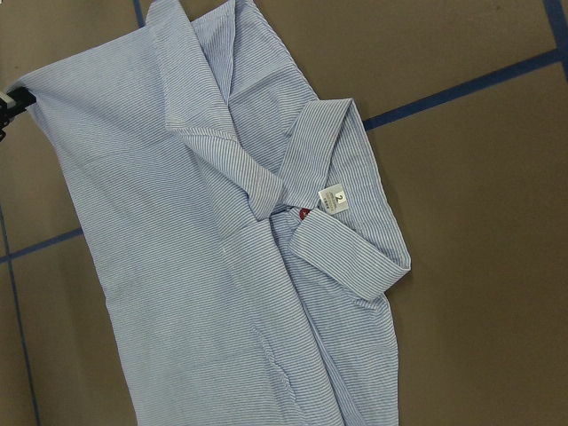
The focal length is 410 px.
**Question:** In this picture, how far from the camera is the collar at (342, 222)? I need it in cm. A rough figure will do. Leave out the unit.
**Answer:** 38

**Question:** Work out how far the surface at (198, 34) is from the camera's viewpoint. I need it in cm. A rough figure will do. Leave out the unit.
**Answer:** 46

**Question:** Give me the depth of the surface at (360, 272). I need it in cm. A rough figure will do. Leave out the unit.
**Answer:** 38

